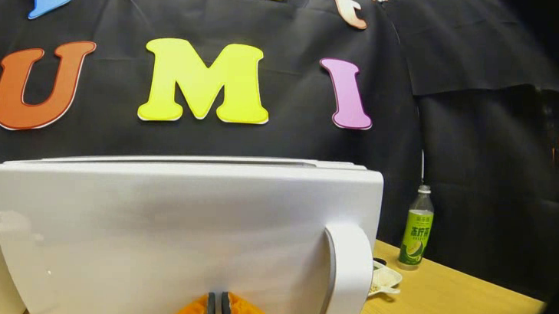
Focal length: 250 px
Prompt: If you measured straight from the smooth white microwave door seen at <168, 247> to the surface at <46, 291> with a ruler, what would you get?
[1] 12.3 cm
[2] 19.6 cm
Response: 1

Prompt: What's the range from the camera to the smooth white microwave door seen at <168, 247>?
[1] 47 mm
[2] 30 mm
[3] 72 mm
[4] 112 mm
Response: 4

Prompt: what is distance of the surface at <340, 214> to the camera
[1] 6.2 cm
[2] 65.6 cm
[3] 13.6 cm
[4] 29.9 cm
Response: 3

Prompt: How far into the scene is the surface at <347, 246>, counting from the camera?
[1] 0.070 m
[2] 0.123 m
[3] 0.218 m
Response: 2

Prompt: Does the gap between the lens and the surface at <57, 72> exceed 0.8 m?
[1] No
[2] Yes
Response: 1

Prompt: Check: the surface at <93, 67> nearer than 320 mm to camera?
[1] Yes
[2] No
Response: 2

